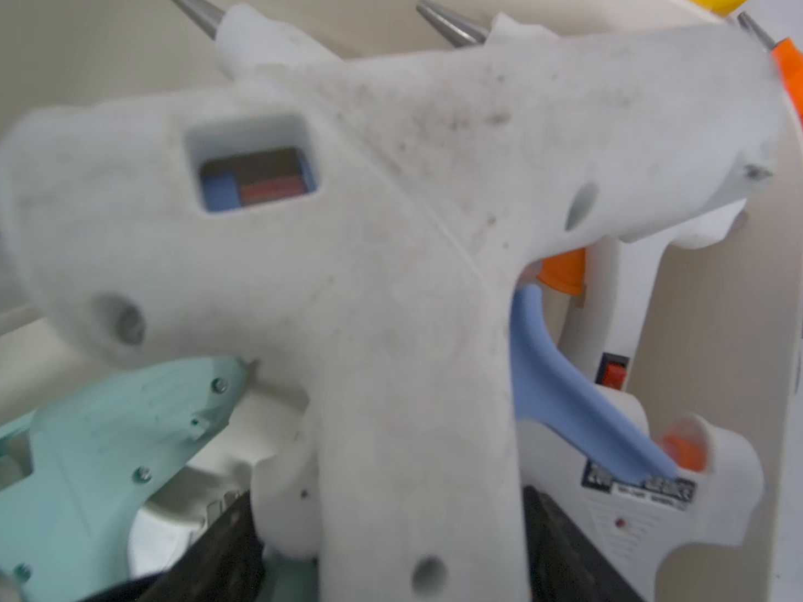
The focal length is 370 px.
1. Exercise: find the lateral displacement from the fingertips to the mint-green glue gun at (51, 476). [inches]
Left: 4.0 in
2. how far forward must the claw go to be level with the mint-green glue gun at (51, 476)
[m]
0.012 m
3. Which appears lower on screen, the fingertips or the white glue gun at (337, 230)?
The fingertips
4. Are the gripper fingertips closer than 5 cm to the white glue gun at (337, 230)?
Nope
